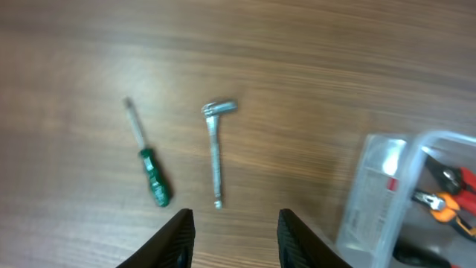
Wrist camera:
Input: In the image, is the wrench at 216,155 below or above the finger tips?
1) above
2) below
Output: 1
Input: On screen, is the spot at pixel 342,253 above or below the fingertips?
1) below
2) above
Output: 1
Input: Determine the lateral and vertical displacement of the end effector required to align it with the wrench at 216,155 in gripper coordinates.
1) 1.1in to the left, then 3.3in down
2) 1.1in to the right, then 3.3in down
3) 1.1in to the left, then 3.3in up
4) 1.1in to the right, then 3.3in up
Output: 1
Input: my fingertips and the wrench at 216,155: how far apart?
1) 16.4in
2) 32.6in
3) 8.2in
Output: 3
